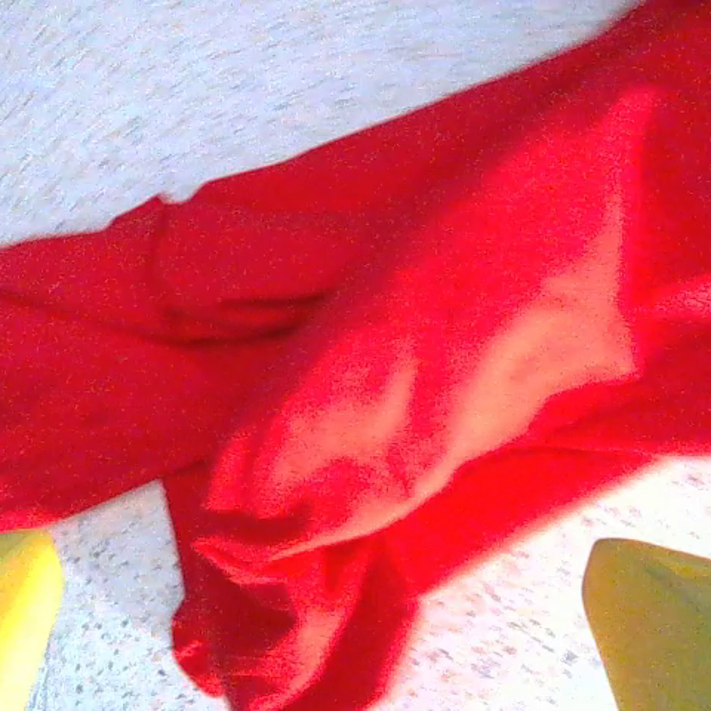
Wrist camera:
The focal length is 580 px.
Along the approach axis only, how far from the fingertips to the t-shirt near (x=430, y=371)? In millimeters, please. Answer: I'd say 90 mm.
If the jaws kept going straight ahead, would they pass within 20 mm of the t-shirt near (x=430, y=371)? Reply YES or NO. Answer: NO
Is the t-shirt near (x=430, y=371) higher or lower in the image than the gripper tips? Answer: In the image, the t-shirt near (x=430, y=371) appears higher than the gripper tips.
